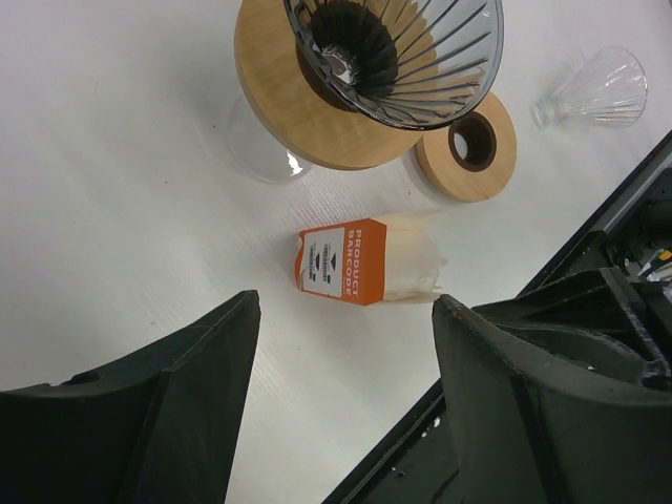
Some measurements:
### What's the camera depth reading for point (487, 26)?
~0.196 m.

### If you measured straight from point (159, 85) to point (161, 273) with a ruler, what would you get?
~0.145 m.

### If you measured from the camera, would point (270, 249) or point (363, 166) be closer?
Point (363, 166).

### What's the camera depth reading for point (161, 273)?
~0.313 m.

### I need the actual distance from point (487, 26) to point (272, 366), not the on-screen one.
~0.287 m.

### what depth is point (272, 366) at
~0.348 m.

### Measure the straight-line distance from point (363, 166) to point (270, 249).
~0.150 m.

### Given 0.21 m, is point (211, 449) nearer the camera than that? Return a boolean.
True

